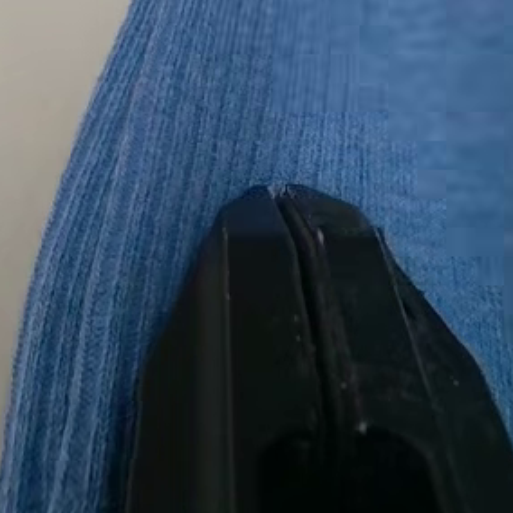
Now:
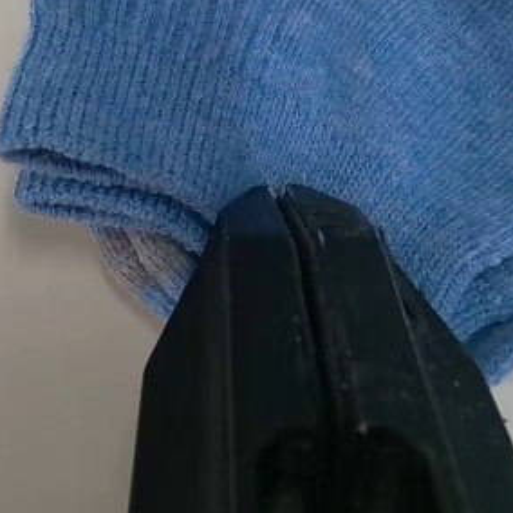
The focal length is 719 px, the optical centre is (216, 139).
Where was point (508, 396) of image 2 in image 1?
hidden
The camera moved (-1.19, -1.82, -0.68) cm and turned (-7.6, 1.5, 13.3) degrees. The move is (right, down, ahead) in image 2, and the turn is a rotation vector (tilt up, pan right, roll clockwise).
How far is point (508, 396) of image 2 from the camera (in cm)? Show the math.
Match in image 1: hidden, so can't triangulate
Depth ~ 9.9 cm
